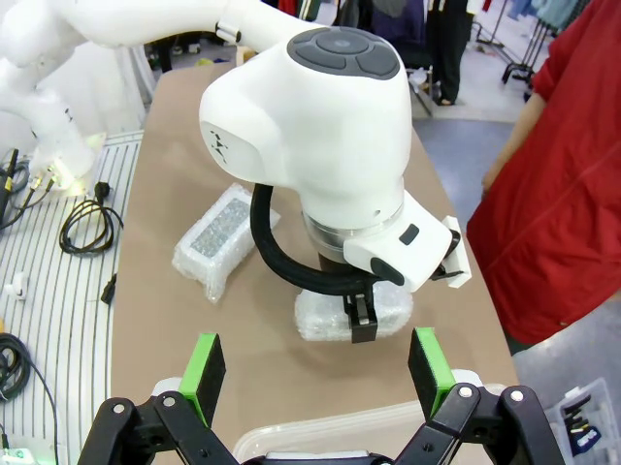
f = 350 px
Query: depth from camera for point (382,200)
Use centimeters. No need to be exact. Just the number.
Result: 25
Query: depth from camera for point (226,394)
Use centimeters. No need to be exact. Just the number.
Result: 43
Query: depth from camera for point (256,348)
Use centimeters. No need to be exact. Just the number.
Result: 47
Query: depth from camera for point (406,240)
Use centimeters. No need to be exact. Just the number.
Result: 27
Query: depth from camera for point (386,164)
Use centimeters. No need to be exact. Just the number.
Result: 23
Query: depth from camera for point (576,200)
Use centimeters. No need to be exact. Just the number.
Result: 45
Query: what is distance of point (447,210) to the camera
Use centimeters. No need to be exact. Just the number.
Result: 62
